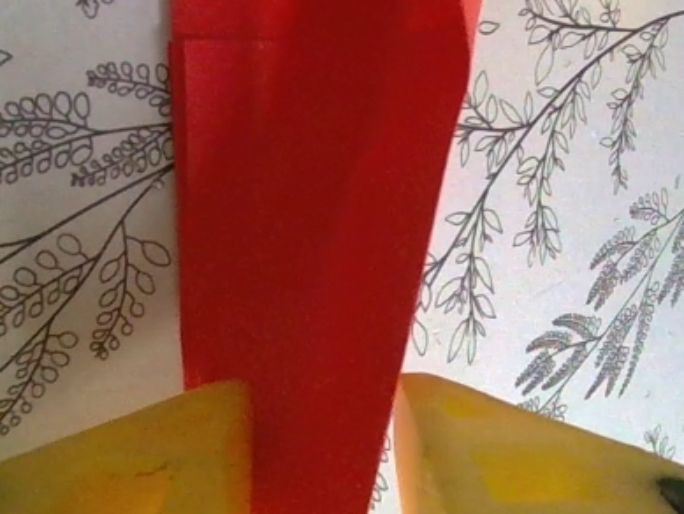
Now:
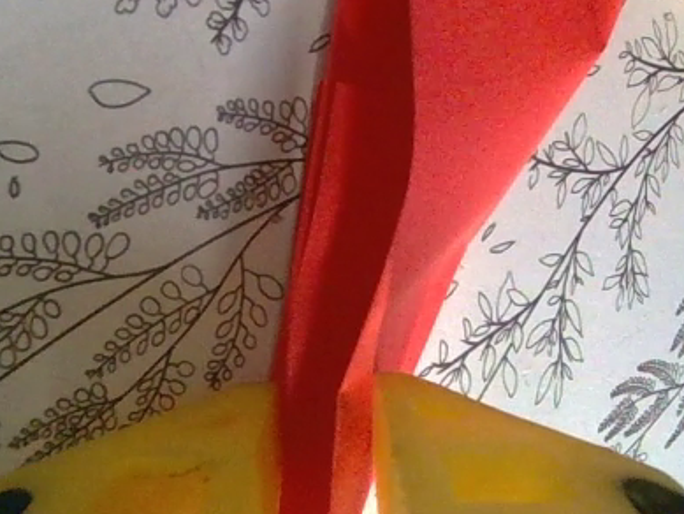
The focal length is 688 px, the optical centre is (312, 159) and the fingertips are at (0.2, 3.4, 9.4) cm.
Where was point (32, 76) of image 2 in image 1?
out of view
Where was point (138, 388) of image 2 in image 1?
[16, 360]
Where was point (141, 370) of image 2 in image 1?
[19, 342]
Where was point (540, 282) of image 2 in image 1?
[447, 241]
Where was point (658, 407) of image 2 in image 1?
[576, 360]
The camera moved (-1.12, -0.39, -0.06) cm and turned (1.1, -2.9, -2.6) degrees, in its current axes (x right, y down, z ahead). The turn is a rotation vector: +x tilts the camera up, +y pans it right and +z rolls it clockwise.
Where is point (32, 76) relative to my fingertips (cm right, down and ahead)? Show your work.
Match in image 1: out of view, so can't triangulate
Depth by eye ~ 7.6 cm
Right of the camera = (x - centre x) * depth / focal length = (32 - 312) * 7.6 / 688 = -3.1 cm
Down from the camera = (y - centre y) * depth / focal length = (76 - 159) * 7.6 / 688 = -0.9 cm
From the fingertips = (right, down, depth) - fingertips = (-3.1, -0.9, 7.6) - (0.2, 3.4, 9.4) = (-3.3, -4.3, -1.8) cm
Would the fingertips close on that exact spot? no
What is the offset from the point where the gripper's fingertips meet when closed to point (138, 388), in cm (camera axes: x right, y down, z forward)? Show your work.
Match in image 1: (16, 360)
Lens distortion: small
With the camera's turn undone = (16, 360) rotated by (-1.1, 2.9, 2.6) degrees = (46, 357)
Shift in x = 46 - 138 = -92 px
Pixels from centre = 46 - 312 = -266 px
Depth = (focal length * move right - pixels from centre * move ahead) / shift = (688 * (-1.12) - (-266) * (-0.06)) / (-92) = (-770.56 - 15.96) / (-92) = -786.52 / (-92) = 8.5 cm
Right of the camera = (x - centre x) * depth / focal length = (138 - 312) * 8.5 / 688 = -2.1 cm
Down from the camera = (y - centre y) * depth / focal length = (388 - 159) * 8.5 / 688 = 2.8 cm
From the fingertips = (right, down, depth) - fingertips = (-2.1, 2.8, 8.5) - (0.2, 3.4, 9.4) = (-2.3, -0.6, -0.9) cm
Would the fingertips close on that exact spot? maybe
